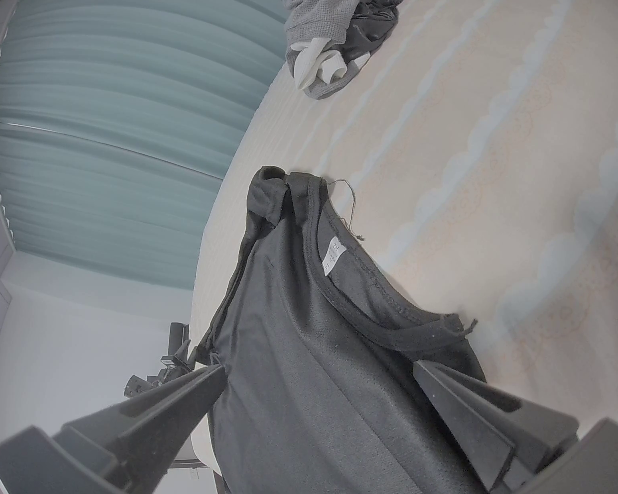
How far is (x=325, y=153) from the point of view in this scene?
238 mm

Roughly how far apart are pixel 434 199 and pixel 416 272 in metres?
0.05

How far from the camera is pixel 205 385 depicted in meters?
0.07

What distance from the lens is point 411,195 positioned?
5.15 inches

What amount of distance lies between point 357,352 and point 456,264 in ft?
0.26

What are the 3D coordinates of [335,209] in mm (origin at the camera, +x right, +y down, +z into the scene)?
(25, -36, 196)

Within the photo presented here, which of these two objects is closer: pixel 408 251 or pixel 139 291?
pixel 408 251

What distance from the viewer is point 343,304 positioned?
0.489 feet

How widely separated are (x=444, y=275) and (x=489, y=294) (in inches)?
1.03

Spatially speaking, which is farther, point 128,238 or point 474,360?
point 128,238

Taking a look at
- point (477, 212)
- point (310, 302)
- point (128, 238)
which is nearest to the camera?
point (477, 212)

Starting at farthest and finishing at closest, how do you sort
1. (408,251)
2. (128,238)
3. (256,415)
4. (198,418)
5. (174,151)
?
(128,238)
(174,151)
(256,415)
(408,251)
(198,418)

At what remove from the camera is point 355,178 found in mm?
183

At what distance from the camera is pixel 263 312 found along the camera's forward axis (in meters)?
0.26

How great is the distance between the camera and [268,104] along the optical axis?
2.412ft

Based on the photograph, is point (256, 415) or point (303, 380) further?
point (256, 415)

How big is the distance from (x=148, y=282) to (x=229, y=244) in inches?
96.29

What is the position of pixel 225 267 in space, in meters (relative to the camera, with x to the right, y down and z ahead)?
(-0.215, 0.052, 0.511)

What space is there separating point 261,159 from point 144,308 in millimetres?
2503

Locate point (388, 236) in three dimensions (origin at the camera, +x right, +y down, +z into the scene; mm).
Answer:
(55, -8, 139)

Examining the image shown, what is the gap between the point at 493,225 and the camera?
0.08m

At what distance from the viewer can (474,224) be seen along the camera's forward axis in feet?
0.30

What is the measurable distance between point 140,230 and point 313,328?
2252mm
